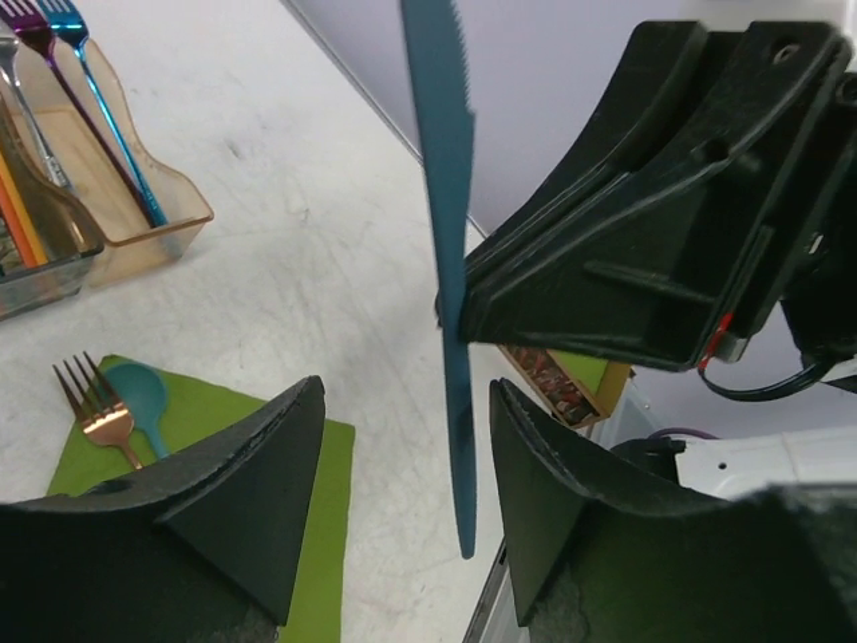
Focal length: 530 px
Estimate the left/right move needed to align the gripper with the teal-blue knife. Measure in millimeters.
Answer: right by 6 mm
Fingertips to the teal spoon, what's the distance?
A: 270 mm
B: 130 mm
Answer: A: 270 mm
distance left right from fingers to the copper fork?
A: right by 202 mm
B: left by 202 mm
Answer: B: left by 202 mm
Project the fingertip-to-copper fork vector onto the approach axis: how long is it?
A: 32 mm
B: 51 mm
C: 83 mm
Answer: C: 83 mm
